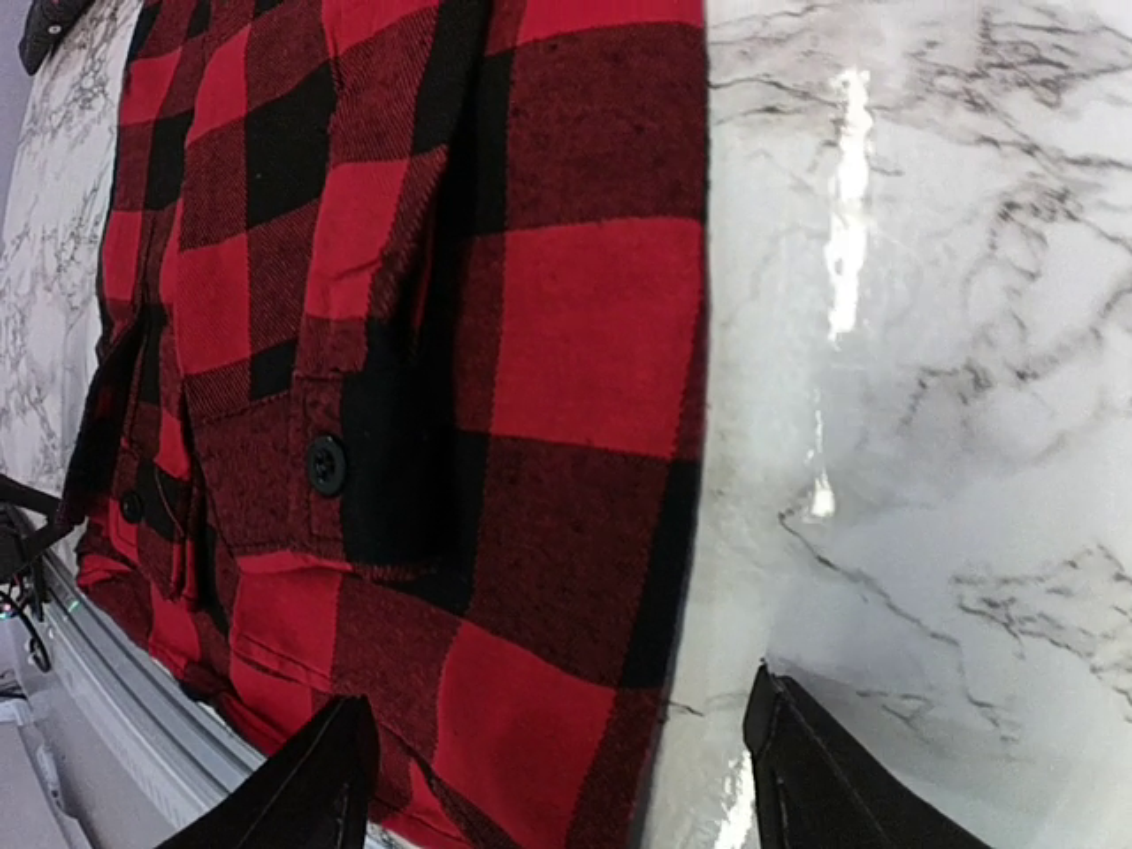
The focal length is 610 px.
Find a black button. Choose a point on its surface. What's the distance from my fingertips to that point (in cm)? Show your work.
Where the fingertips would meet: at (558, 728), depth ≈ 9.4 cm
Black button: at (326, 464), depth ≈ 11.9 cm
Ahead = object depth − fingertip depth = 11.9 − 9.4 = 2.5 cm
Right of the fingertips ≈ -4.7 cm
Down from the fingertips ≈ -4.3 cm
Total distance = √(ahead² + right² + down²) = √(2.5² + (-4.7)² + (-4.3)²) = 6.8 cm
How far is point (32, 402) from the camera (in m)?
0.332
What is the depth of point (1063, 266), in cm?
7.0
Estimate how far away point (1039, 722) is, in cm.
7.1
